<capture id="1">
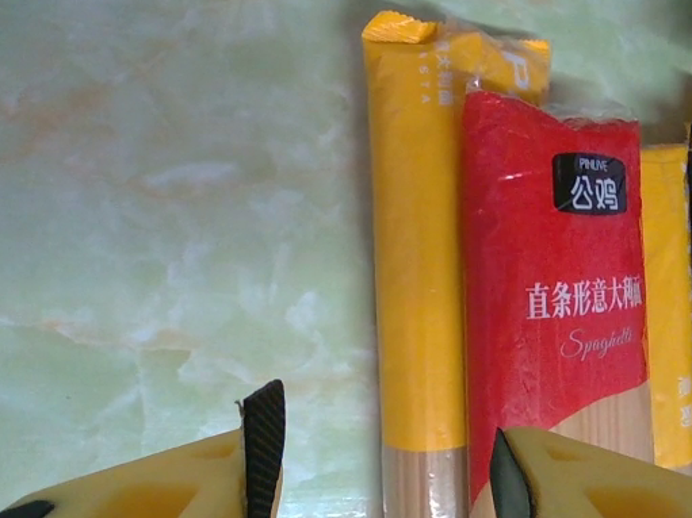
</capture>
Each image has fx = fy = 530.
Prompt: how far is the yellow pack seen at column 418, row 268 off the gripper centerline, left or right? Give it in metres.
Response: Right: 0.009 meters.

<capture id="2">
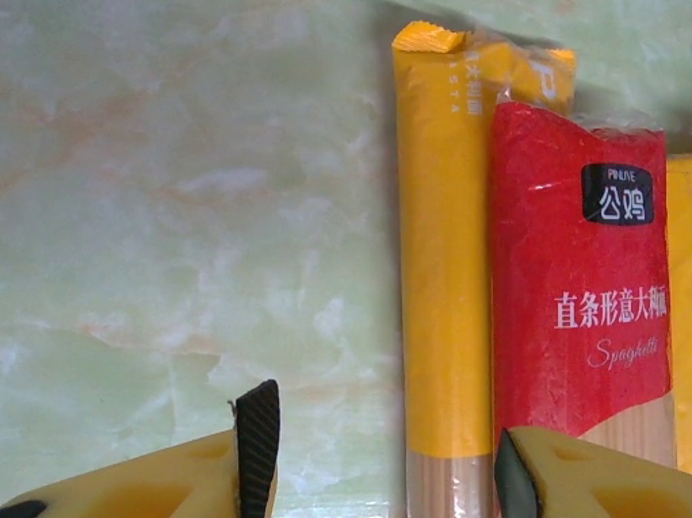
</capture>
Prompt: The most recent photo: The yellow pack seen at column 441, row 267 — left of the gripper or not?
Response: No.

